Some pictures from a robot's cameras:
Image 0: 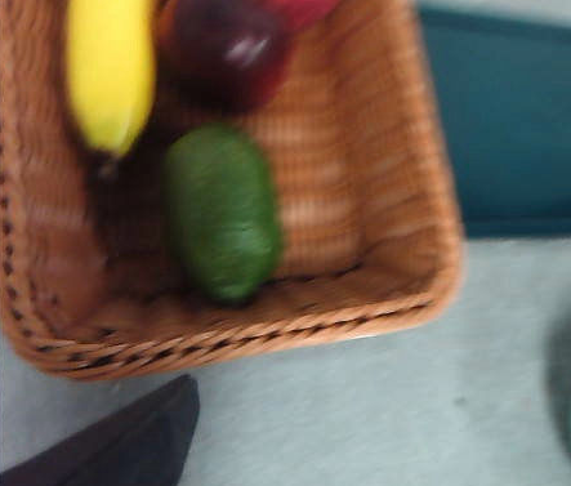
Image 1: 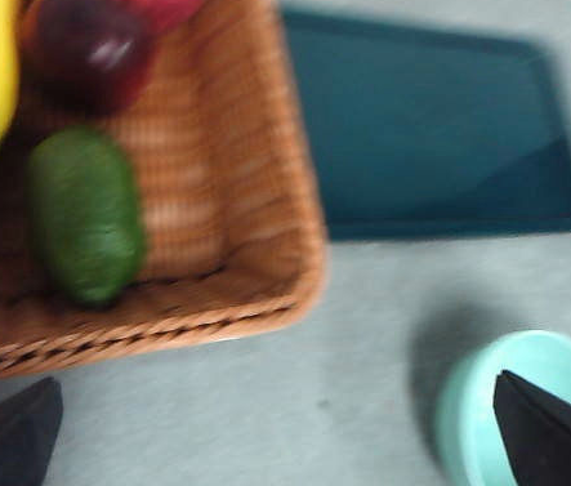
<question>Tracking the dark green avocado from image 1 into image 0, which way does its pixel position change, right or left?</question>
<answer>right</answer>
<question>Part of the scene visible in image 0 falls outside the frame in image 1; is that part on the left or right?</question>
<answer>left</answer>
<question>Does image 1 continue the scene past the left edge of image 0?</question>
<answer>no</answer>
